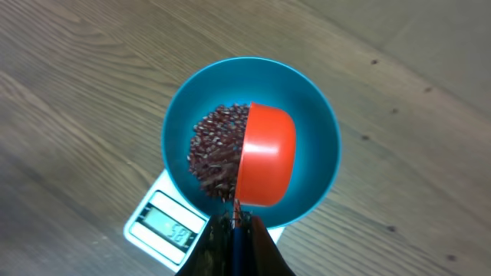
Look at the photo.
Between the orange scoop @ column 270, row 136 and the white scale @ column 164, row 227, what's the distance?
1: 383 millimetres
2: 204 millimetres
2: 204 millimetres
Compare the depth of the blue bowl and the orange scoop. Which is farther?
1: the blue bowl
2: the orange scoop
1: the blue bowl
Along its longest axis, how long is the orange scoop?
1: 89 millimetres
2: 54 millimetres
2: 54 millimetres
